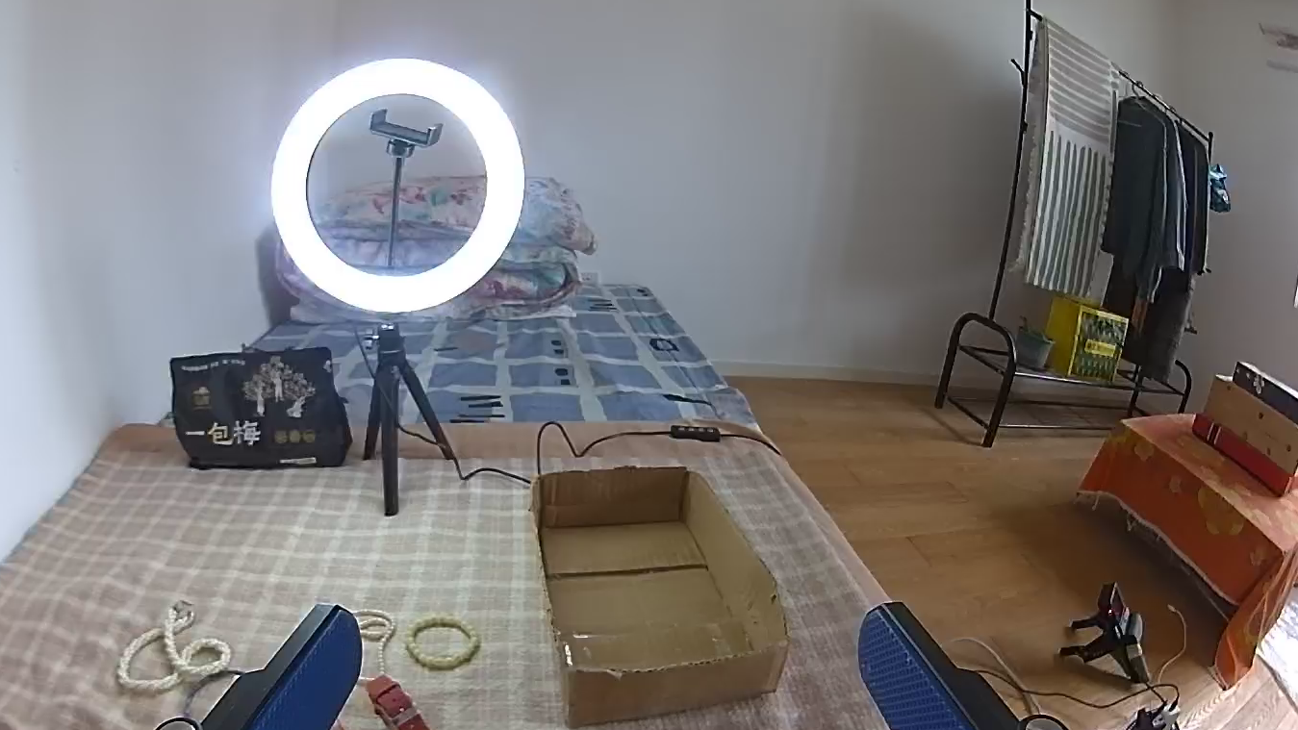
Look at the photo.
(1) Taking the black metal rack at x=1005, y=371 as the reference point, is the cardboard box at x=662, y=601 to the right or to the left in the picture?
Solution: Left.
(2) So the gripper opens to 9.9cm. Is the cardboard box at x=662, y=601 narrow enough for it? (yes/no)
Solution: No.
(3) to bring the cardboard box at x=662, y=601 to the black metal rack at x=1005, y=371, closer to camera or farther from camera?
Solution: Farther.
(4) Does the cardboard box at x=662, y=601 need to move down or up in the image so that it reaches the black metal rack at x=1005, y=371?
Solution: Up.
